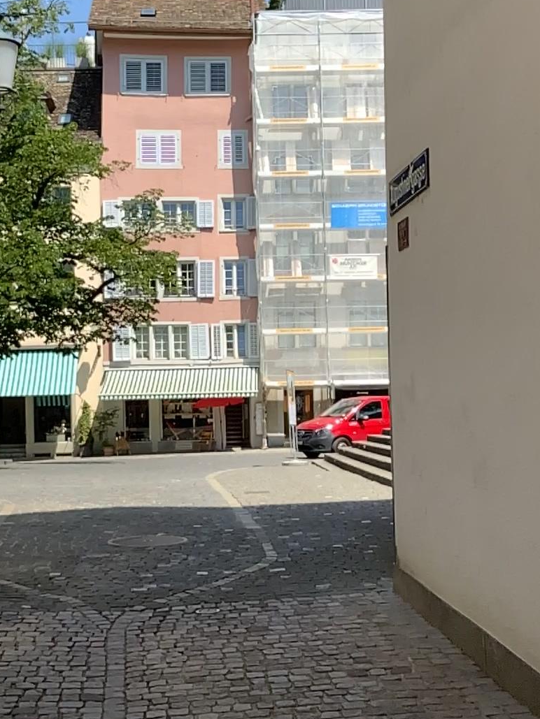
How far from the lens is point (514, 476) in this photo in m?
4.72

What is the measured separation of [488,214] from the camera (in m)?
5.00

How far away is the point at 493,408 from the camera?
5001 millimetres

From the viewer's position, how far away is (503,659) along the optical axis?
16.3ft

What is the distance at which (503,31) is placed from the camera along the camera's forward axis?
4722 millimetres
